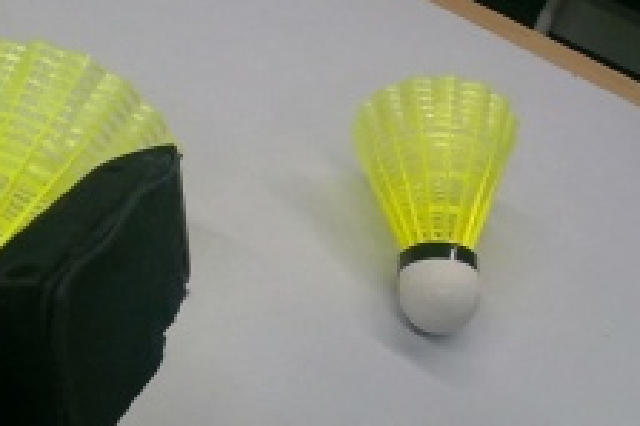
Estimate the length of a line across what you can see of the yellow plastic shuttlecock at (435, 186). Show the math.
True span ≈ 8.4 cm
Edges: (435, 78), (435, 333)
Span in the image = 333 − 78 = 255 px
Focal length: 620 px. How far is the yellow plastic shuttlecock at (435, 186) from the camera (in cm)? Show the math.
Distance from the camera = focal length × true span / span in the image = 620 × 8.4 / 255 = 20.4 cm
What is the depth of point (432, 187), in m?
0.207
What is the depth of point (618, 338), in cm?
22.6
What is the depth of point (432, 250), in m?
0.195
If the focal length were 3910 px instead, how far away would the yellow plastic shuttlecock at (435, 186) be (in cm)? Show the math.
Distance from the camera = focal length × true span / span in the image = 3910 × 8.4 / 255 = 128.8 cm
